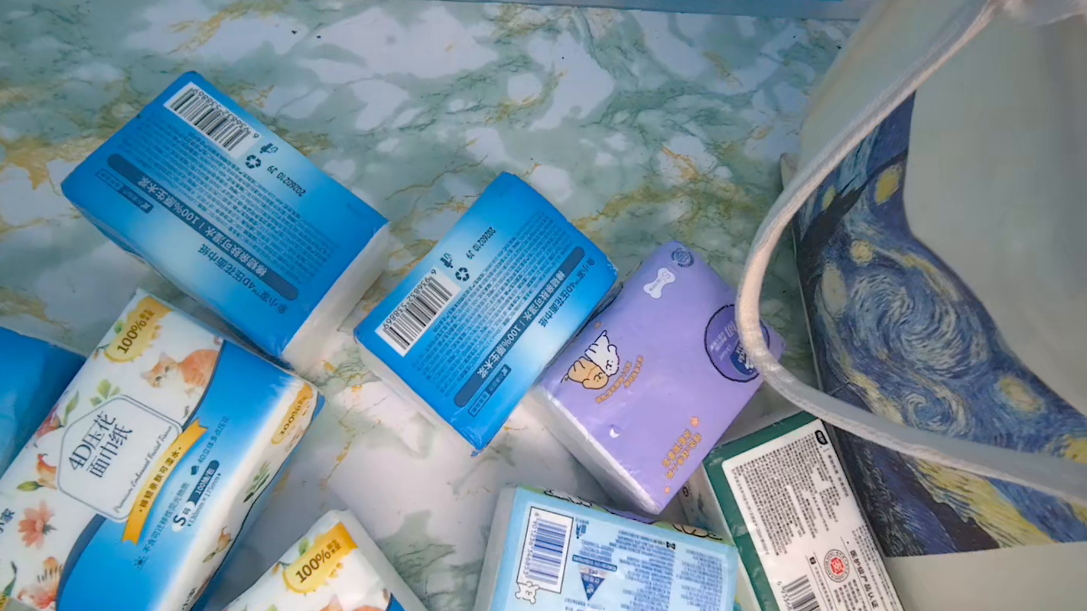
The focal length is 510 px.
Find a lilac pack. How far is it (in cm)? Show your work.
Location: (650, 381)
Opposite edges: (592, 318), (720, 436)
Size in pixels = sqrt((720 - 592)^2 + (436 - 318)^2) = 174 px
Real size: about 9.8 cm
Distance = focal length * real size / size in pixels = 510 * 9.8 / 174 = 28.7 cm
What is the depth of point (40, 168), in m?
0.31
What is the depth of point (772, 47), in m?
0.45
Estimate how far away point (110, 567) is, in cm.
22.0
